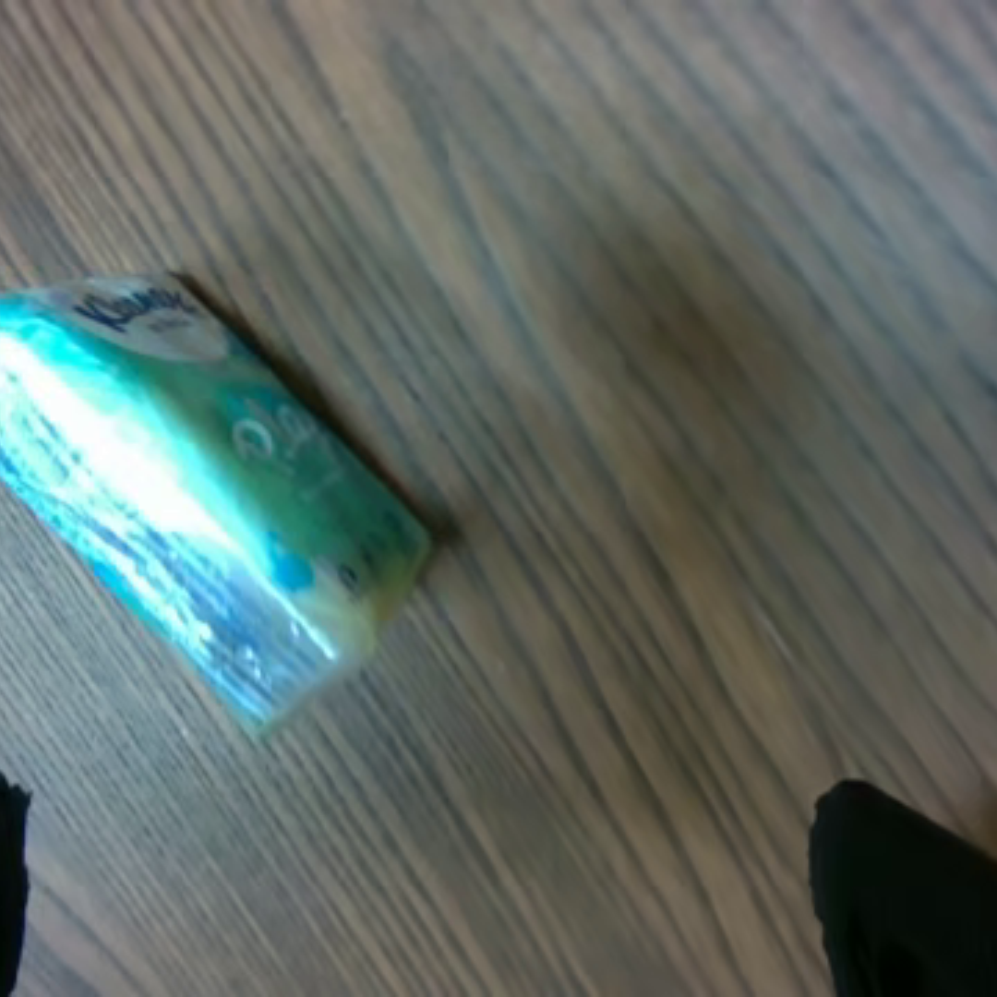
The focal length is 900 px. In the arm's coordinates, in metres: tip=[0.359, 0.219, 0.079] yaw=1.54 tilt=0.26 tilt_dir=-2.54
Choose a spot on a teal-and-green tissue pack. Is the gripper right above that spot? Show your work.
Teal-and-green tissue pack: pixel (120, 411)
Going straight down, the gripper lands at: (510, 580)
Offset right in the image ≈ -0.055 m
Offset up in the image ≈ 0.037 m
Image right, in the arm's axes = (cos(yaw), sin(yaw)) = (cos(1.54), sin(1.54)) = (0.031, 1.000)
Image up, in the arm's axes = (-sin(yaw), cos(yaw)) = (-1.000, 0.031)
Move = offset right * image right + offset up * image up = -0.055 * (0.031, 1.000) + 0.037 * (-1.000, 0.031) = (-0.039, -0.054) m
Target = tip + move = (0.359, 0.219) + (-0.039, -0.054) = (0.320, 0.165) m
Distance to move = sqrt((-0.039)^2 + (-0.054)^2) = 0.067 m
Lined up (within 0.02 m)? 0.067 >= 0.02, so no
